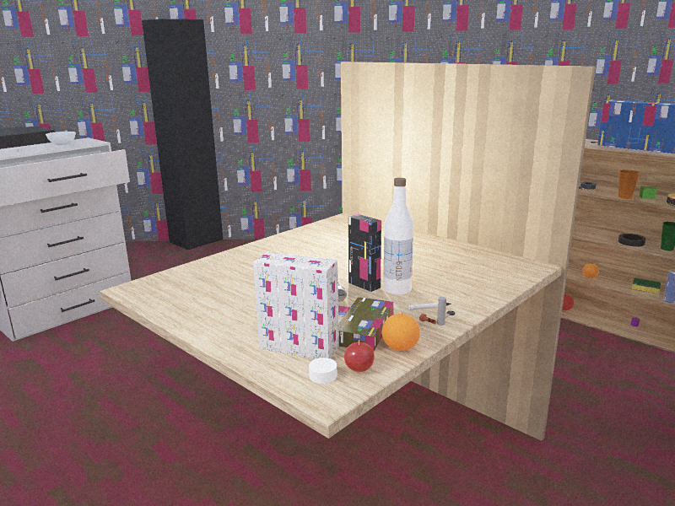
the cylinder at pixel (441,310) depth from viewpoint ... 1.3 meters
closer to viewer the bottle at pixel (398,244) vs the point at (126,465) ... the bottle at pixel (398,244)
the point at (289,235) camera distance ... 2.0 meters
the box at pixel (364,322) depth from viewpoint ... 1.3 meters
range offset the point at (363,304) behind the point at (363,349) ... 0.2 meters
